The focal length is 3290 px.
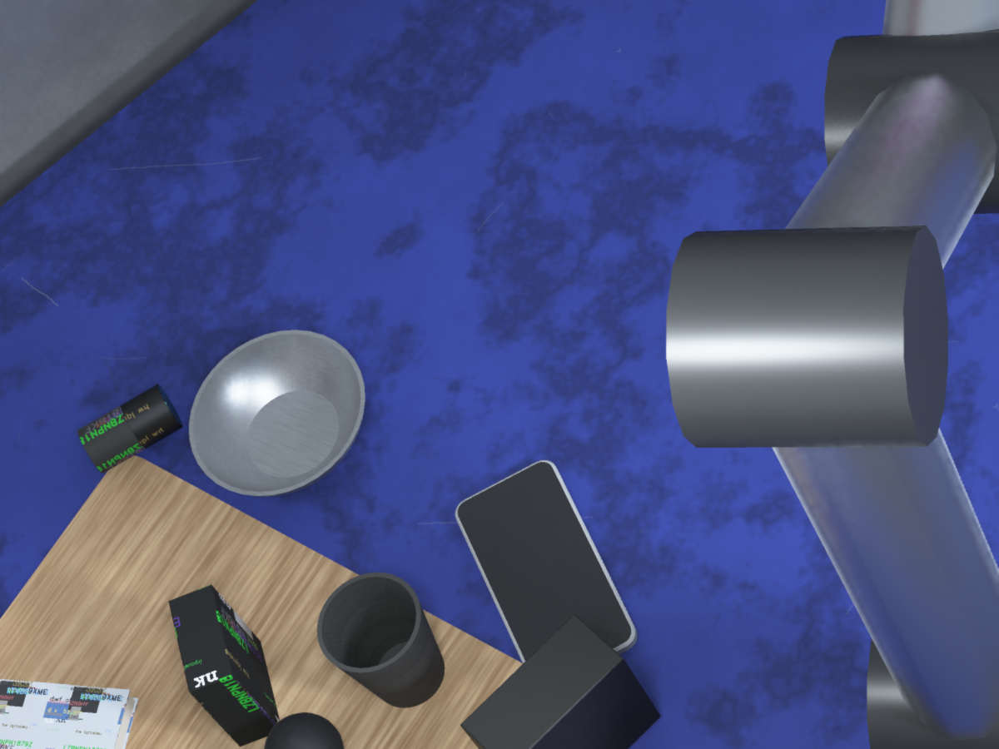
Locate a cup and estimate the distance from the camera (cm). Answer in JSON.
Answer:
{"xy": [382, 639], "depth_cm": 202.3}

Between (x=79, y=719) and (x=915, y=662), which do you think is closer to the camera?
(x=915, y=662)

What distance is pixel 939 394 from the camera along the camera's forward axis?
1396mm

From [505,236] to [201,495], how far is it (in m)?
0.262

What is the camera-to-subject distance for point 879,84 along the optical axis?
1.624 meters

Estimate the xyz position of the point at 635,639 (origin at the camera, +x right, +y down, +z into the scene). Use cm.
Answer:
(8.2, 16.0, 198.5)

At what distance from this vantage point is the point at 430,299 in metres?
2.157

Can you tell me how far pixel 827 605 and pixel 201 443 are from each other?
42.9 centimetres

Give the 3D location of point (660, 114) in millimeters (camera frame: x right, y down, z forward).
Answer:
(107, -172, 2173)

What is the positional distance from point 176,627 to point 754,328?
725 millimetres

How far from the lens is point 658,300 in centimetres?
210.3

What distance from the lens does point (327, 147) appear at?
88.30 inches

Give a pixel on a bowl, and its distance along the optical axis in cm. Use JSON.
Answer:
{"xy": [277, 414], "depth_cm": 214.4}

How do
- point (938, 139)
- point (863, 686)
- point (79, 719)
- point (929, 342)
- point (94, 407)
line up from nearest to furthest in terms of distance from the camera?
point (929, 342)
point (938, 139)
point (863, 686)
point (79, 719)
point (94, 407)

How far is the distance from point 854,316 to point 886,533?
17.1cm

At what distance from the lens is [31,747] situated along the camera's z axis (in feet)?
6.765

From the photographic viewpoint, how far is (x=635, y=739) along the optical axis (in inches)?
76.90

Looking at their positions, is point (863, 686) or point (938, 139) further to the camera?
point (863, 686)

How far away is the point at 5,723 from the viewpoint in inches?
81.75
